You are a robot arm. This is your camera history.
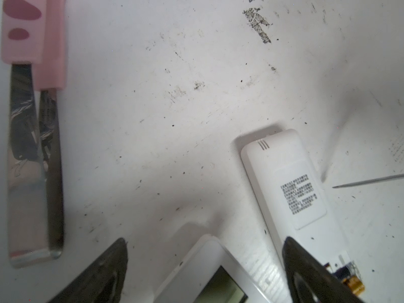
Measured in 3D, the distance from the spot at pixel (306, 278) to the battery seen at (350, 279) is 3.6 inches.
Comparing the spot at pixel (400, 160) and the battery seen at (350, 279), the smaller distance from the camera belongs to the battery seen at (350, 279).
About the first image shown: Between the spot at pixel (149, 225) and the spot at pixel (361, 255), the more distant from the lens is the spot at pixel (361, 255).
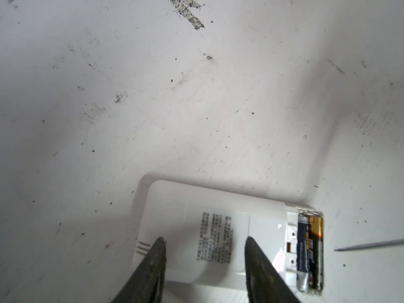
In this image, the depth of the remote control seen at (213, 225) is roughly 4.2 inches.
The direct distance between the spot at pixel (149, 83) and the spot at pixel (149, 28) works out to 2.1 inches.
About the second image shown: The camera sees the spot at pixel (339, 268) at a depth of 5.0 inches.
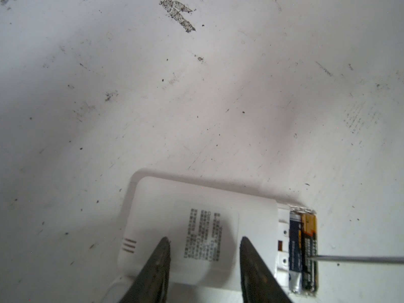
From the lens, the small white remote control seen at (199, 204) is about 4.2 inches away.
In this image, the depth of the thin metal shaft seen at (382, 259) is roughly 5.1 inches.
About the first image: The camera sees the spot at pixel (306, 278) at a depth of 2.9 inches.
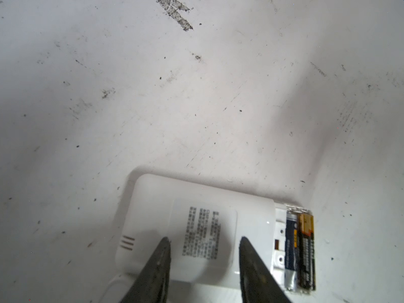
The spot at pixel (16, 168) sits 4.4 inches from the camera.
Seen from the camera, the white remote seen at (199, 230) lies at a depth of 4.1 inches.
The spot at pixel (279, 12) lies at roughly 7.5 inches from the camera.
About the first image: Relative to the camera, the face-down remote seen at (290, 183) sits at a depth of 5.1 inches.
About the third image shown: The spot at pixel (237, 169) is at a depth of 5.2 inches.
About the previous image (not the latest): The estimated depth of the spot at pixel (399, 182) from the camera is 5.8 inches.
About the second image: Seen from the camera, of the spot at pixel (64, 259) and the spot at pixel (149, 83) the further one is the spot at pixel (149, 83).
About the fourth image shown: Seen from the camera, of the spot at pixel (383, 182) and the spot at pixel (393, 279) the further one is the spot at pixel (383, 182).
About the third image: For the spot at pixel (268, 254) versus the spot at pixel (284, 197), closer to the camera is the spot at pixel (268, 254).
